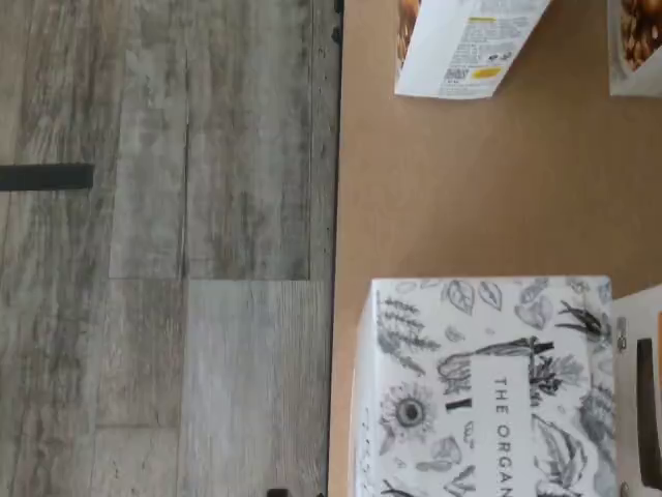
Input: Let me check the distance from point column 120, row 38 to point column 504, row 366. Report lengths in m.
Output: Around 0.402 m, point to point.
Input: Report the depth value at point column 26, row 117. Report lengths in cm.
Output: Depth: 44.3 cm.
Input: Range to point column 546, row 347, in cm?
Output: 16.1 cm or so.
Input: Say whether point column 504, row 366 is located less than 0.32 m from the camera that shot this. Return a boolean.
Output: true
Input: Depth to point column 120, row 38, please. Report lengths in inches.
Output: That's 17.9 in.
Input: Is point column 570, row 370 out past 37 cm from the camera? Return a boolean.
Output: false
